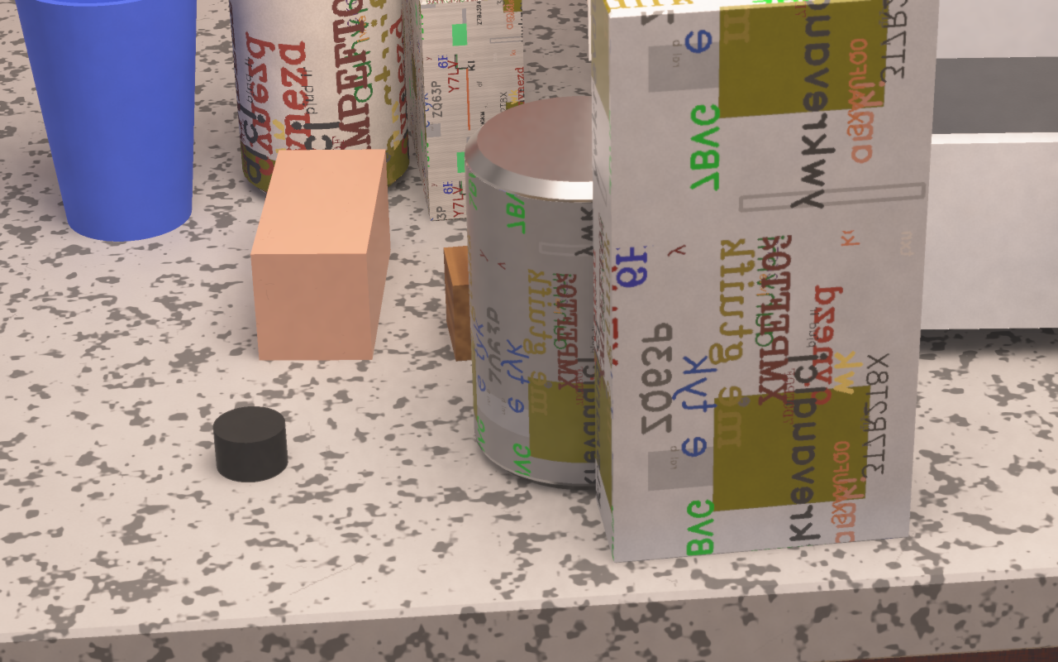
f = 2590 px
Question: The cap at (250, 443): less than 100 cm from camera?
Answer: Yes

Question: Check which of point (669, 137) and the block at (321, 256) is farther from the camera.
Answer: The block at (321, 256)

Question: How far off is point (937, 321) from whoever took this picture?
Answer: 89.9 cm

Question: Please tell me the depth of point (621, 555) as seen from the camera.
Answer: 79.8 cm

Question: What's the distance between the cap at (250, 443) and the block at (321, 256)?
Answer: 8.8 cm

